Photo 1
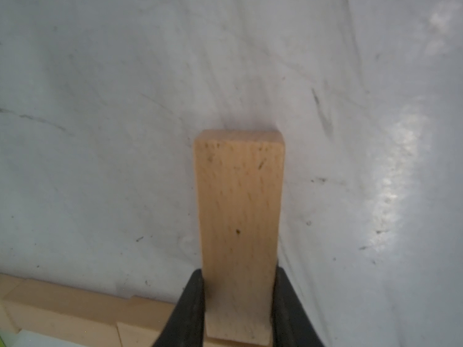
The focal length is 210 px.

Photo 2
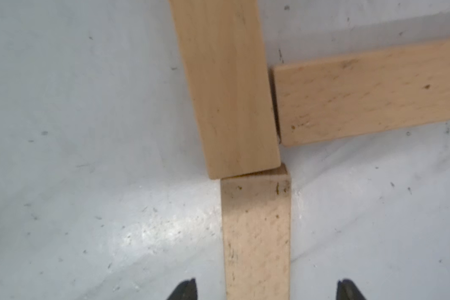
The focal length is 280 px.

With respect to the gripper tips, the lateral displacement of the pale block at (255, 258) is 0.6cm left.
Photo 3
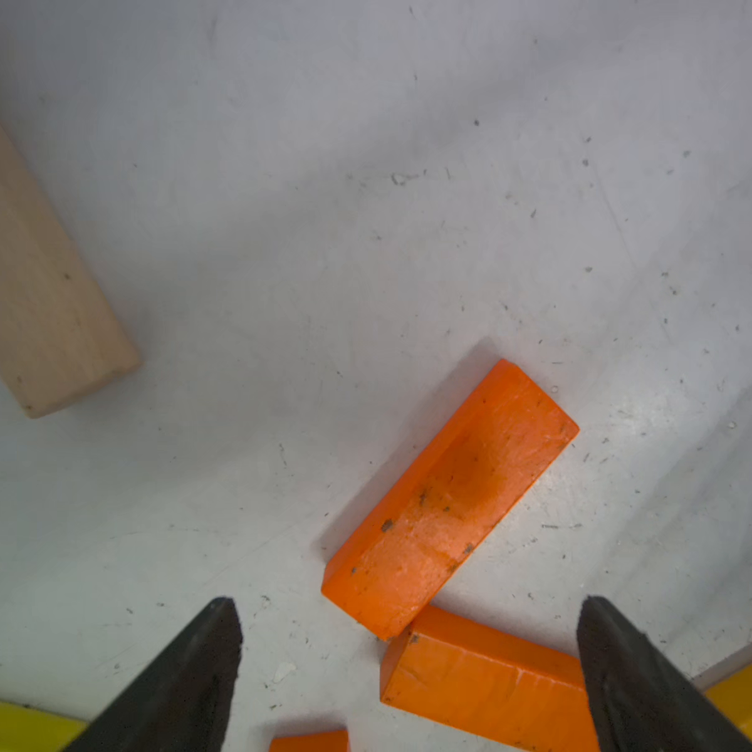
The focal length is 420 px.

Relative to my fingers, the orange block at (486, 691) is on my right.
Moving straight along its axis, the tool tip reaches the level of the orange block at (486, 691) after 1.9cm.
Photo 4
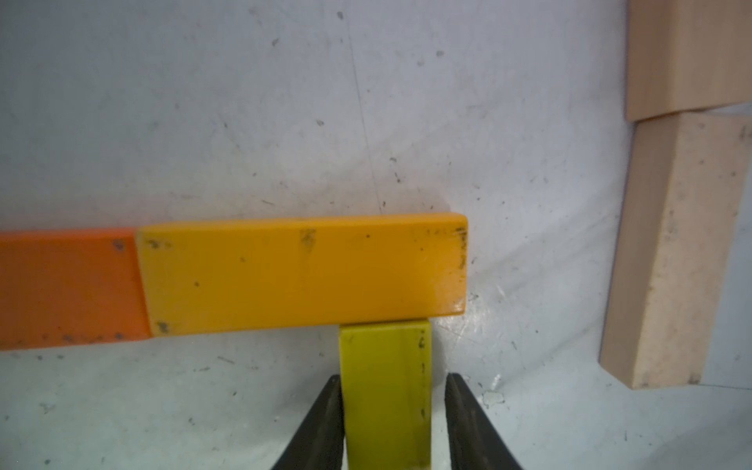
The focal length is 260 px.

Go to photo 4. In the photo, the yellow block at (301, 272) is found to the left of the gripper.
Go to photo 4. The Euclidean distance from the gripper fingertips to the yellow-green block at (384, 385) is 1.5cm.
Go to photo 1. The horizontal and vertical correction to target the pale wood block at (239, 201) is 0.0cm left and 4.5cm up.
